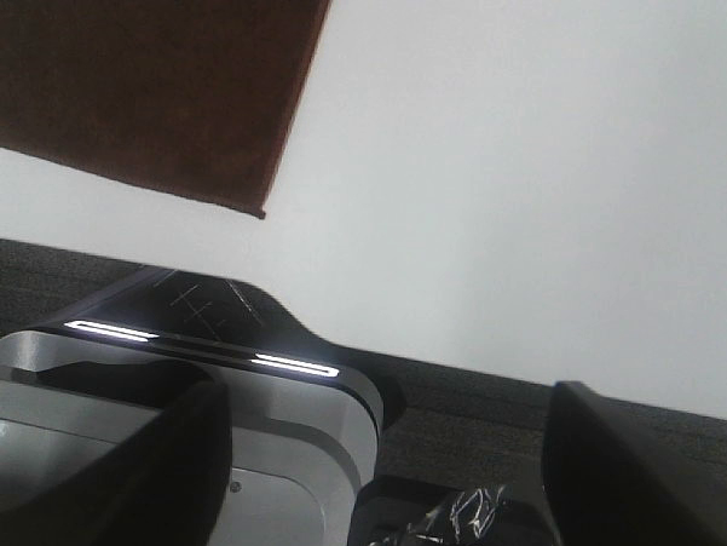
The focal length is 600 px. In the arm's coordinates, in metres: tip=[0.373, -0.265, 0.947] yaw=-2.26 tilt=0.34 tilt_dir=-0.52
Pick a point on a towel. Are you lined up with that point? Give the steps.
Towel: pixel (157, 98)
Going straight down, the gripper lands at: (401, 319)
Gap right in the image ≈ -0.132 m
Gap up in the image ≈ 0.118 m
Image right, in the arm's axes = (cos(yaw), sin(yaw)) = (cos(-2.26), sin(-2.26)) = (-0.636, -0.772)
Image up, in the arm's axes = (-sin(yaw), cos(yaw)) = (0.772, -0.636)
Move = gap right · image right + gap up · image up = -0.132 · (-0.636, -0.772) + 0.118 · (0.772, -0.636) = (0.175, 0.027) m
Target = tip + move = (0.373, -0.265) + (0.175, 0.027) = (0.548, -0.238) m
Distance to move = √(0.175² + 0.027²) = 0.177 m
Lined up (within 0.02 m)? 0.177 ≥ 0.02, so no
